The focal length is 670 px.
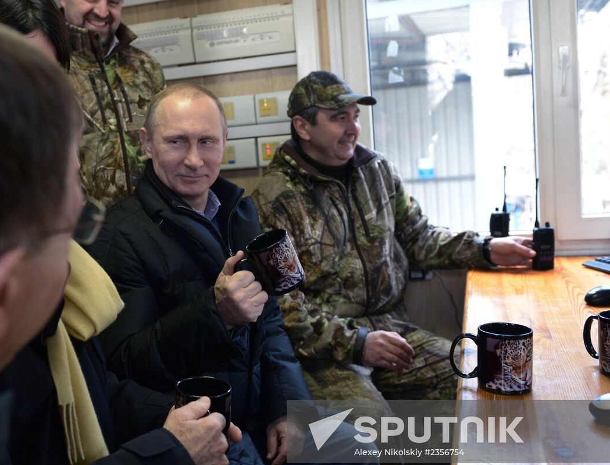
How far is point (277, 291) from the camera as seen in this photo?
1.44 metres

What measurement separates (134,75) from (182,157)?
75 centimetres

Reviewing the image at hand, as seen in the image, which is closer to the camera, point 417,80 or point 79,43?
point 79,43

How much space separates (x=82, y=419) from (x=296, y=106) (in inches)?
66.3

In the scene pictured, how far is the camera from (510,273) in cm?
243

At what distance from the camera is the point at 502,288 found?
7.09 feet

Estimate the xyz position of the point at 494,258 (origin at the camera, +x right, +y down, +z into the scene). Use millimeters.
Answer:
(701, 97, 2500)

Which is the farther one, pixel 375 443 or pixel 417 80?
pixel 417 80

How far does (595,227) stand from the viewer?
9.18 feet

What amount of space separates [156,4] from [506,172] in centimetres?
174

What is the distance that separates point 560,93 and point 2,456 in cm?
252

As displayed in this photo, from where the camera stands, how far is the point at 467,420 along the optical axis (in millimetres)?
1079

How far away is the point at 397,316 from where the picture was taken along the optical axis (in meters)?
2.55

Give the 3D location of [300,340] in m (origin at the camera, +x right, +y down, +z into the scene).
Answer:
(-0.02, 0.34, 2.13)

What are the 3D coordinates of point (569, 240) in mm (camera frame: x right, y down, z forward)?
(1102, 31, 2824)

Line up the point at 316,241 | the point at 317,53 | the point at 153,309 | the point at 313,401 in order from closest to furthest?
the point at 153,309
the point at 313,401
the point at 316,241
the point at 317,53

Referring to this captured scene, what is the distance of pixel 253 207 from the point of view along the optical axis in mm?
1981

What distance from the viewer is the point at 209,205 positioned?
194 centimetres

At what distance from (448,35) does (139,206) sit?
5.58ft

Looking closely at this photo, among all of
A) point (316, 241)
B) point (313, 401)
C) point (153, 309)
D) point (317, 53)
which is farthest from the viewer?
point (317, 53)

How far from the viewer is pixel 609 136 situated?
278cm

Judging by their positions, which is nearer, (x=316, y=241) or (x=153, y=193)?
(x=153, y=193)

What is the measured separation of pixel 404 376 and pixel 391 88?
129 centimetres
